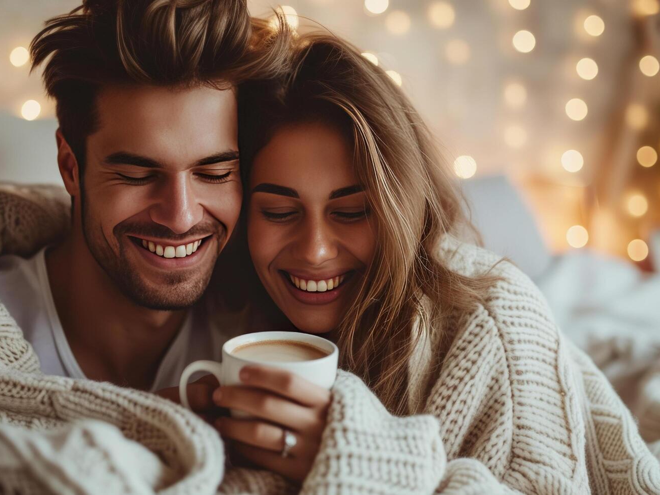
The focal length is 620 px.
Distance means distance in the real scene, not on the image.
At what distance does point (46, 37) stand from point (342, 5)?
149 centimetres

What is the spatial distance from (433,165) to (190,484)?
760 mm

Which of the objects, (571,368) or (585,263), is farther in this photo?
(585,263)

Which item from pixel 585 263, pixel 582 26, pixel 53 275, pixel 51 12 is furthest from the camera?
pixel 582 26

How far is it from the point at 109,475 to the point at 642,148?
310 centimetres

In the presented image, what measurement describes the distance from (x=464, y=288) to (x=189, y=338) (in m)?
0.61

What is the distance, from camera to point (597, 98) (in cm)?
296

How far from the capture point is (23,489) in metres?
0.59

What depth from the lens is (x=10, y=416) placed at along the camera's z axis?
2.74ft

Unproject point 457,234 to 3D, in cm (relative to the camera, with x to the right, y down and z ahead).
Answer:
(27, -3, 129)

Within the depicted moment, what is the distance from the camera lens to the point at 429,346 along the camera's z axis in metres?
1.04

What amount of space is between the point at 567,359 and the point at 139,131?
0.81 metres

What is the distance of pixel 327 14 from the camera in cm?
236

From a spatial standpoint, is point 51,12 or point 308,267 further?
point 51,12

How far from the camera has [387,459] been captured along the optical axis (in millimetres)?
713

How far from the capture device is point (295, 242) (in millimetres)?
1076

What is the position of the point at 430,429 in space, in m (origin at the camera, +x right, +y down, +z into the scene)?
(0.12, 0.23, 0.76)

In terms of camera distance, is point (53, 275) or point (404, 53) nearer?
point (53, 275)

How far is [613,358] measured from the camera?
5.42ft

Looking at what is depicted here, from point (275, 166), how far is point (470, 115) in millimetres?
1826

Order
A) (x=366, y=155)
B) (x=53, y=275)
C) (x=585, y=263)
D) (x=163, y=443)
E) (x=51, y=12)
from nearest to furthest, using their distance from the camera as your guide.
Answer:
(x=163, y=443), (x=366, y=155), (x=53, y=275), (x=51, y=12), (x=585, y=263)

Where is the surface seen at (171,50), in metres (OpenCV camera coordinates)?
(-0.26, -0.33, 1.01)

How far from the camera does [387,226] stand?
1.04 metres
